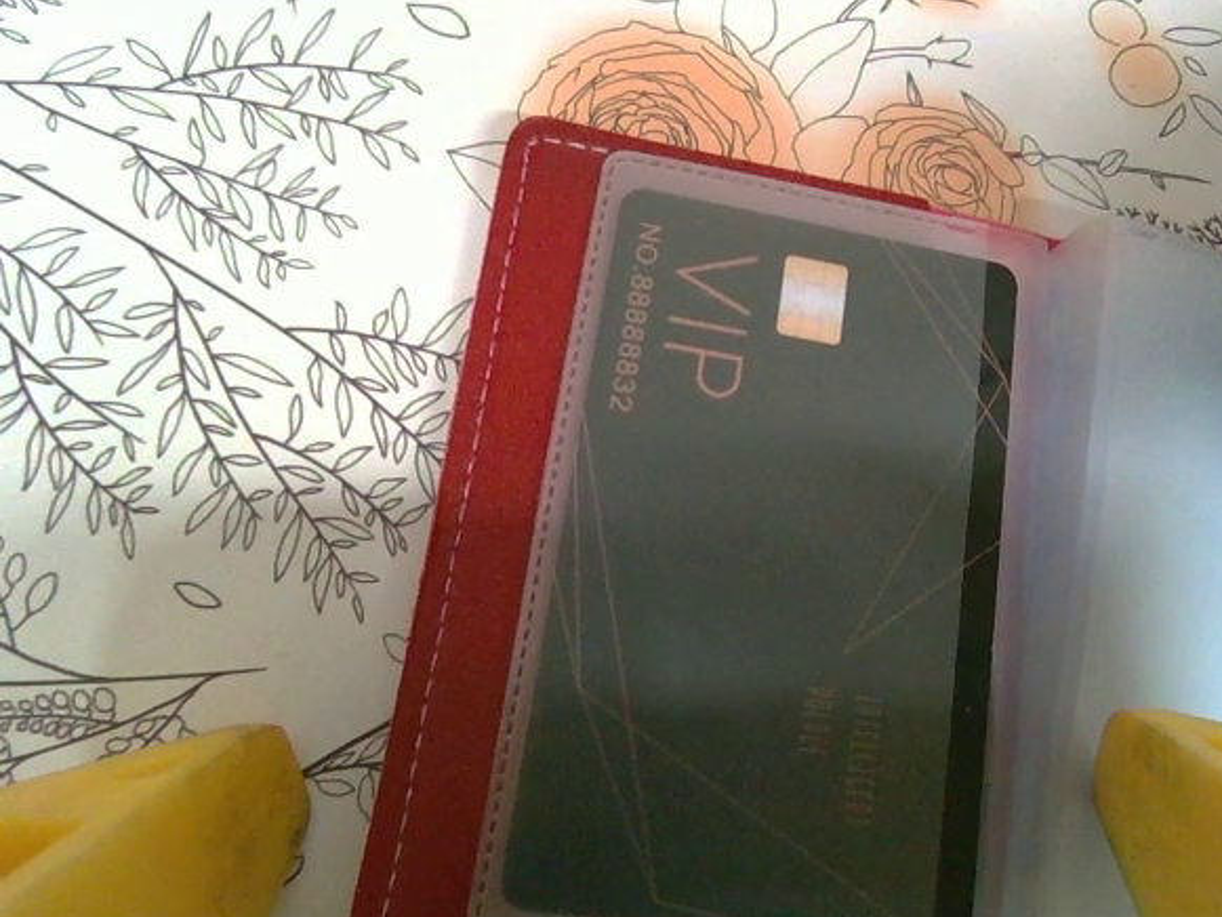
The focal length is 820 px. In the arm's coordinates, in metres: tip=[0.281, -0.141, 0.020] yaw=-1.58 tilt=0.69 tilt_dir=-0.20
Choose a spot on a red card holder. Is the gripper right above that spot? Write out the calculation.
Red card holder: pixel (413, 894)
Spot straight below the gripper: (695, 753)
Offset right in the image: about -0.031 m
Offset up in the image: about -0.014 m
Image right, in the arm's axes = (cos(yaw), sin(yaw)) = (cos(-1.58), sin(-1.58)) = (-0.009, -1.000)
Image up, in the arm's axes = (-sin(yaw), cos(yaw)) = (1.000, -0.009)
Move = offset right * image right + offset up * image up = -0.031 * (-0.009, -1.000) + (-0.014) * (1.000, -0.009) = (-0.014, 0.031) m
Goal = tip + move = (0.281, -0.141) + (-0.014, 0.031) = (0.267, -0.110) m
Length of the move = sqrt((-0.014)^2 + 0.031^2) = 0.034 m
Lined up (within 0.02 m)? 0.034 >= 0.02, so no
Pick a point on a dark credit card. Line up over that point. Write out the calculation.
Dark credit card: pixel (754, 741)
Spot straight below the gripper: (695, 753)
Offset right in the image: about 0.007 m
Offset up in the image: about 0.001 m
Image right, in the arm's axes = (cos(yaw), sin(yaw)) = (cos(-1.58), sin(-1.58)) = (-0.009, -1.000)
Image up, in the arm's axes = (-sin(yaw), cos(yaw)) = (1.000, -0.009)
Move = offset right * image right + offset up * image up = 0.007 * (-0.009, -1.000) + 0.001 * (1.000, -0.009) = (0.001, -0.007) m
Goal = tip + move = (0.281, -0.141) + (0.001, -0.007) = (0.282, -0.148) m
Length of the move = sqrt(0.001^2 + (-0.007)^2) = 0.007 m
Already lined up (within 0.02 m)? 0.007 < 0.02, so yes
